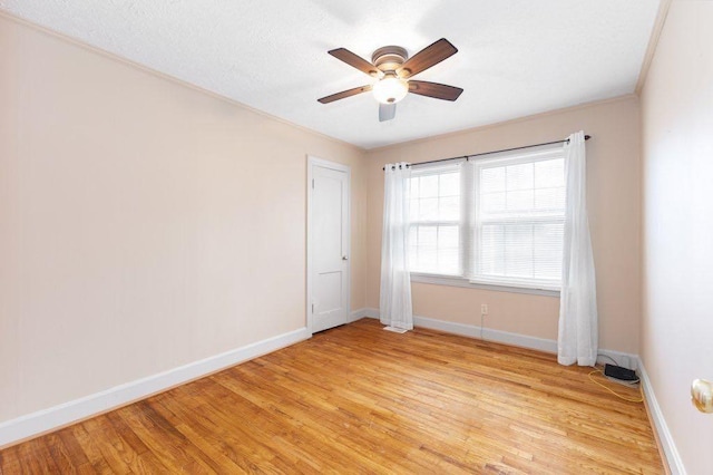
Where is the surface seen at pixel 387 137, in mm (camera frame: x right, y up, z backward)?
(418, 1360, -4398)

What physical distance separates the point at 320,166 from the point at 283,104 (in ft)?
3.55

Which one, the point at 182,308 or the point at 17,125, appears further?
the point at 182,308

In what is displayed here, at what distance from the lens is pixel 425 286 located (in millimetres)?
4426

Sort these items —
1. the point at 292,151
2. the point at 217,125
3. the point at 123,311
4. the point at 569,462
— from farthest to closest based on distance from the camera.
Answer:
the point at 292,151 > the point at 217,125 > the point at 123,311 > the point at 569,462

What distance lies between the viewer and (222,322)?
10.3 feet

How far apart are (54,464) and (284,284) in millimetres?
2254

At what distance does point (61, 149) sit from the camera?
219 cm

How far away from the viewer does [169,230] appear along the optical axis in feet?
9.02

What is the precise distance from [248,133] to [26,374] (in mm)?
2555

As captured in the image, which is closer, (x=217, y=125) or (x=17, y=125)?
(x=17, y=125)

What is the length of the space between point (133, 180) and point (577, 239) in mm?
4002

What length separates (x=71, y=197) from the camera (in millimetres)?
2230

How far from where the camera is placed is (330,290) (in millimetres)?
4426

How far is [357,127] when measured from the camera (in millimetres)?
3973

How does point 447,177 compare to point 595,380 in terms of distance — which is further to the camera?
point 447,177

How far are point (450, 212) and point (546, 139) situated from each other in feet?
4.32

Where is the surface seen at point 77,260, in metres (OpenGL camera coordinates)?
(-1.94, -0.16, -2.25)

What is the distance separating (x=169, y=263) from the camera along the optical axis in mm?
2752

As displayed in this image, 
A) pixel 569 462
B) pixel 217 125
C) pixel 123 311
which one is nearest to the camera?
pixel 569 462

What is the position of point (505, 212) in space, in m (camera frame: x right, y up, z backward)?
(1.73, 0.29, -3.76)

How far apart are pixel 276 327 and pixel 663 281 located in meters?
3.36

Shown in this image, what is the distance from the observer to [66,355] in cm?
220
